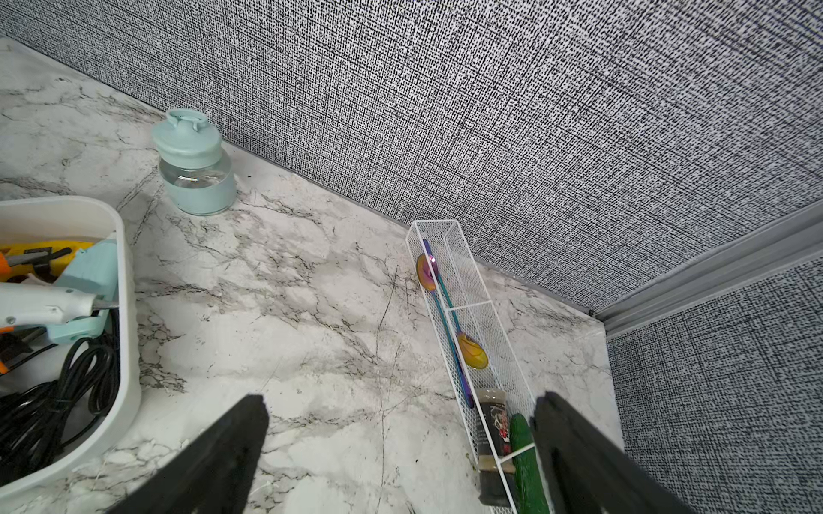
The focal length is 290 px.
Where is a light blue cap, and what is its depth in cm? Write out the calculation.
Location: (187, 138)
Edge pixels: (186, 108), (186, 168)
Apparent size = 168 - 108 = 60 px
Real size ~ 7.3 cm
Depth = focal length * real size / apparent size = 290 * 7.3 / 60 = 35.3 cm
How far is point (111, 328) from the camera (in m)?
0.28
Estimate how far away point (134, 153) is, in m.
0.43
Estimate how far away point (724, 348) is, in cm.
39.7
